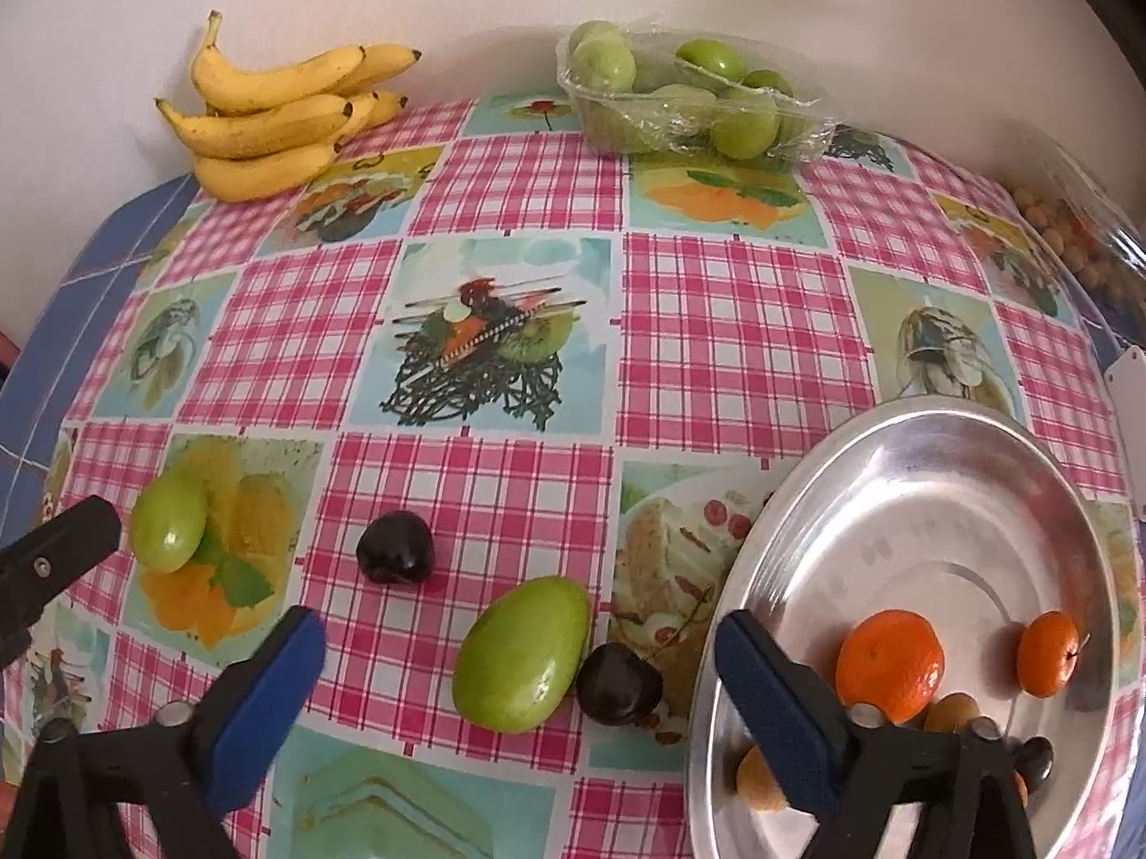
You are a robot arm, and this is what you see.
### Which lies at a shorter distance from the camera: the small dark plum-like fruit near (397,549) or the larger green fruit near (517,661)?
the larger green fruit

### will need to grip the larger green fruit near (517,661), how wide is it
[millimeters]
34 millimetres

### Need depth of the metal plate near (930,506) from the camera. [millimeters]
151 millimetres

